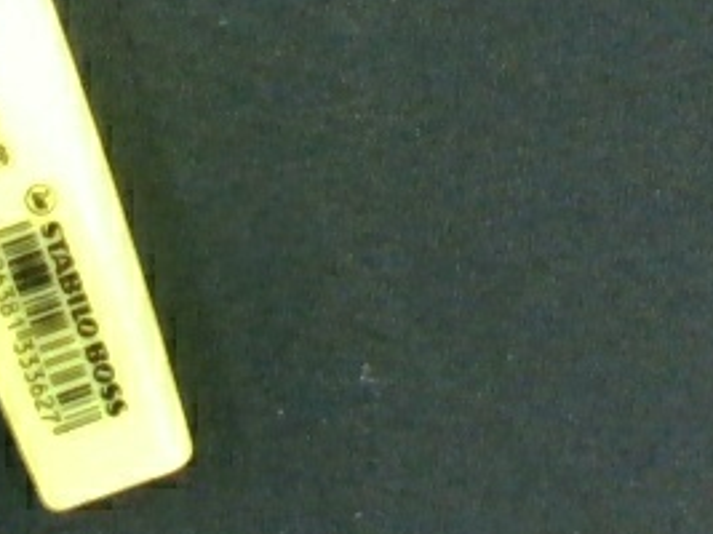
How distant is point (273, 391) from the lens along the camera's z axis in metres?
0.23

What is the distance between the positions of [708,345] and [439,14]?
6.0 cm

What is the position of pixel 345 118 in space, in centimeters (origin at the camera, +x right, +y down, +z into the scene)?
(-0.1, -2.1, 23.0)

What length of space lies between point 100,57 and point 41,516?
0.07 m

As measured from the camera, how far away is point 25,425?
219mm

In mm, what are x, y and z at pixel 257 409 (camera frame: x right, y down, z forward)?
(-14, 20, 231)

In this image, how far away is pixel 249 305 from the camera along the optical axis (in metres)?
0.23

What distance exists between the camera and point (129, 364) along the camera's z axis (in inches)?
8.57

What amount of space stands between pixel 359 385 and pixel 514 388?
0.072 feet

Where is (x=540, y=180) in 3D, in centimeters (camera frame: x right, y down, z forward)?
(2.6, -1.2, 23.2)

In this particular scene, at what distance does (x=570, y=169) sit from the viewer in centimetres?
23.2

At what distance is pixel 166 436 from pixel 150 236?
29mm

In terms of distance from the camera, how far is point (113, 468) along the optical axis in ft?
0.72

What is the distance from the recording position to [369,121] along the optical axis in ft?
0.75

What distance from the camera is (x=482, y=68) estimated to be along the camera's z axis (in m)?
0.23

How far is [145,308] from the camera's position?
0.22 m

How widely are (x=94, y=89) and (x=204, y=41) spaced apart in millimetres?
17

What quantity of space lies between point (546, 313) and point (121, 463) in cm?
6.3
